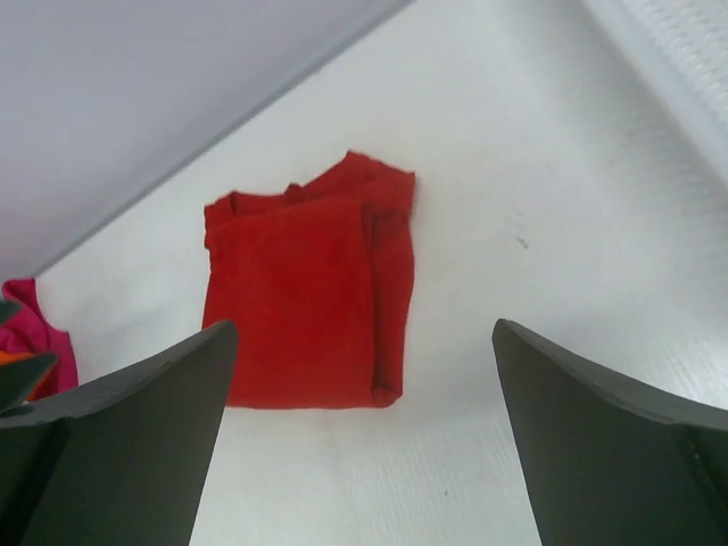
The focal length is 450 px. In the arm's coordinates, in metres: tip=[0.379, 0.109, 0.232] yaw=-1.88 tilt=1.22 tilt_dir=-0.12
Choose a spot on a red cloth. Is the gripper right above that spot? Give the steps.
Red cloth: at (312, 262)
Spot straight below the gripper: (502, 377)
Error right in the image ≈ -0.146 m
Error up in the image ≈ 0.101 m
Image right, in the arm's axes = (cos(yaw), sin(yaw)) = (cos(-1.88), sin(-1.88)) = (-0.304, -0.953)
Image up, in the arm's axes = (-sin(yaw), cos(yaw)) = (0.953, -0.304)
Move = error right × image right + error up × image up = -0.146 × (-0.304, -0.953) + 0.101 × (0.953, -0.304) = (0.141, 0.108) m
Goal = tip + move = (0.379, 0.109) + (0.141, 0.108) = (0.520, 0.217) m
Distance to move = √(0.141² + 0.108²) = 0.178 m
Lined up (within 0.02 m)? 0.178 ≥ 0.02, so no
